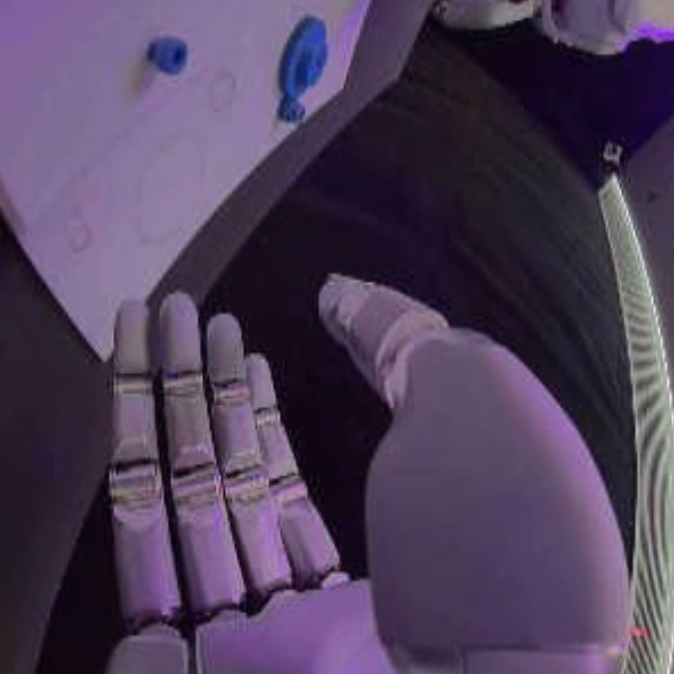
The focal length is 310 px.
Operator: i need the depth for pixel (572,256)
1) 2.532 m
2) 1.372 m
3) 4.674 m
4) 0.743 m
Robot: 2
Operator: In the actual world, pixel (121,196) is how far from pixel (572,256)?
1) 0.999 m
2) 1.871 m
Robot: 2
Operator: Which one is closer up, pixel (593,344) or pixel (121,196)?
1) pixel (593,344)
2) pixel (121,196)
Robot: 2
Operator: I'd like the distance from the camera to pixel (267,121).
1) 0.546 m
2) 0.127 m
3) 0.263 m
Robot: 3
